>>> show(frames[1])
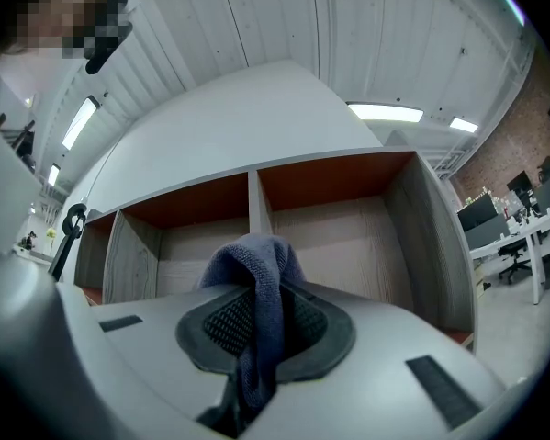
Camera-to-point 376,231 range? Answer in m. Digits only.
0.241
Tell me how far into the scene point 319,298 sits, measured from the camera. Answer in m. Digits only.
0.075
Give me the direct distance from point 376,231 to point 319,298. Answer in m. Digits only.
0.240
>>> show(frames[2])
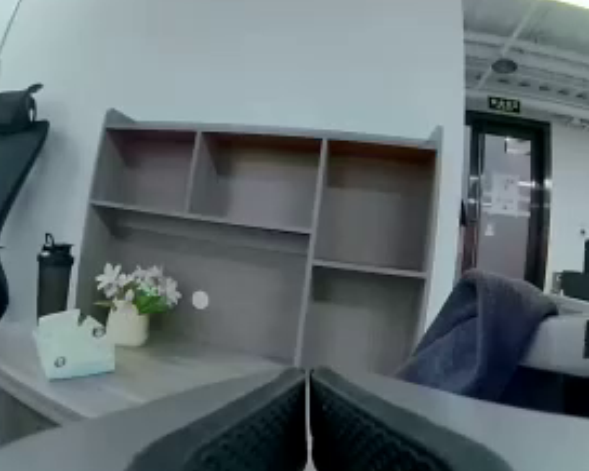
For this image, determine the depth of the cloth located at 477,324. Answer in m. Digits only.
0.160
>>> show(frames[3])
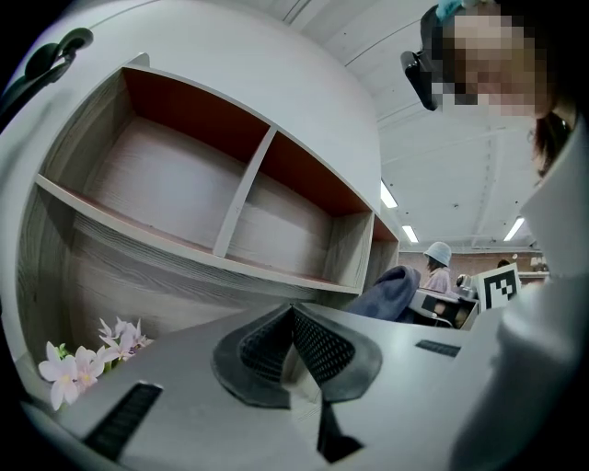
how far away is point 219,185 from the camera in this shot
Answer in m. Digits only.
0.263
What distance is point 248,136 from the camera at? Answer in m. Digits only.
0.207
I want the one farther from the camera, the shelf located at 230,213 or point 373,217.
point 373,217
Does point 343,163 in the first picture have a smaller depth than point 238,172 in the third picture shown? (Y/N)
Y
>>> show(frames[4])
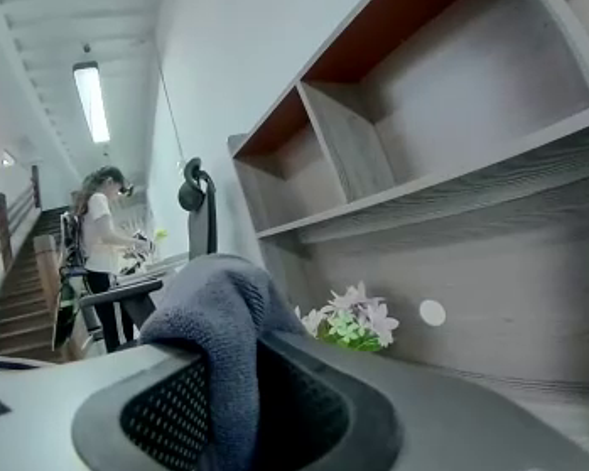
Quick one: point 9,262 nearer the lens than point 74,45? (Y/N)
N
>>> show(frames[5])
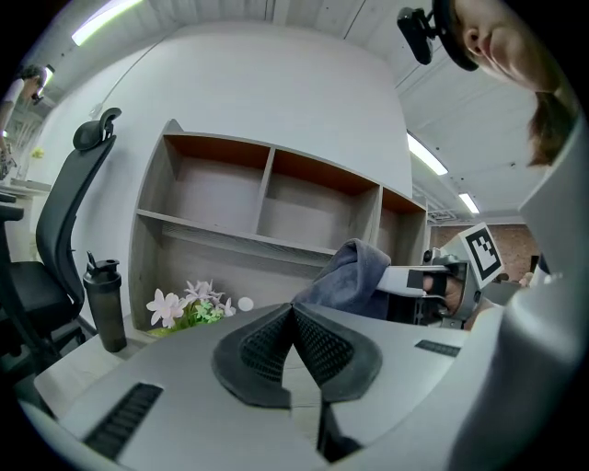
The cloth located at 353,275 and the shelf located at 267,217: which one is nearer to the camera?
cloth
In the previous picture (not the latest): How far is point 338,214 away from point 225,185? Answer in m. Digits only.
0.787
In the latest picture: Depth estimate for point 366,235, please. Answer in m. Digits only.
0.372
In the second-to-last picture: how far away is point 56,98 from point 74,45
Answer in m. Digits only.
0.727
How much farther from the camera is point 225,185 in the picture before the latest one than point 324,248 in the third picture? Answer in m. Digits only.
0.633
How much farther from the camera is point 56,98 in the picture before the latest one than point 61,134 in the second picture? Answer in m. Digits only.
0.565
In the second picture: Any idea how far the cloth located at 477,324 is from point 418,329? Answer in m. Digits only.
0.585
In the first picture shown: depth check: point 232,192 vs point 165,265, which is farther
point 165,265
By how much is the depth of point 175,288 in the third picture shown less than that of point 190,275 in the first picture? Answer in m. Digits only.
0.066
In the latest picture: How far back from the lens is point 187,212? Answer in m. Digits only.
0.369
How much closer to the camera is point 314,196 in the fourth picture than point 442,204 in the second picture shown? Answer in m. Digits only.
0.142
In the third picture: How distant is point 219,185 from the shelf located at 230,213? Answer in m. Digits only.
0.158
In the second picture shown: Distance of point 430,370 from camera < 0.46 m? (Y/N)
Y
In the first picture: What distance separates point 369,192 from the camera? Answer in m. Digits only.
0.248
